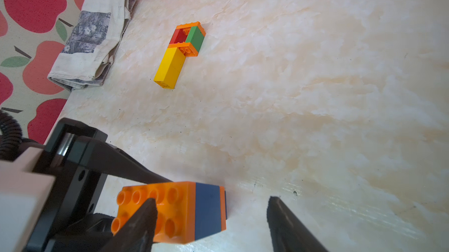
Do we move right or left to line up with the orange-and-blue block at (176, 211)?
Left for the orange-and-blue block at (176, 211).

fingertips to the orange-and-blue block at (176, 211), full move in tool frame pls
Move 25 mm to the left, 23 mm down and 14 mm forward.

